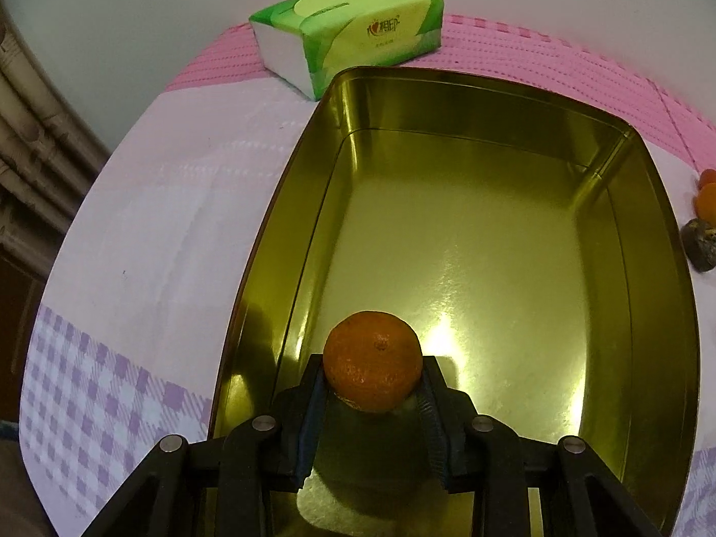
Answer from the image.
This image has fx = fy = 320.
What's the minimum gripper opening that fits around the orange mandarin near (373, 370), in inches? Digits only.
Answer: 1.3
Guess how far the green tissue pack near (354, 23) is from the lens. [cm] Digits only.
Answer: 15.9
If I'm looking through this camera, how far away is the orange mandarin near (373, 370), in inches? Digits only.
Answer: 3.8
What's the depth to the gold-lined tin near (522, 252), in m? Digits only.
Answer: 0.143
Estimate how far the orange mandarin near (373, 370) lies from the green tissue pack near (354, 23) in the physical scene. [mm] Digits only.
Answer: 210
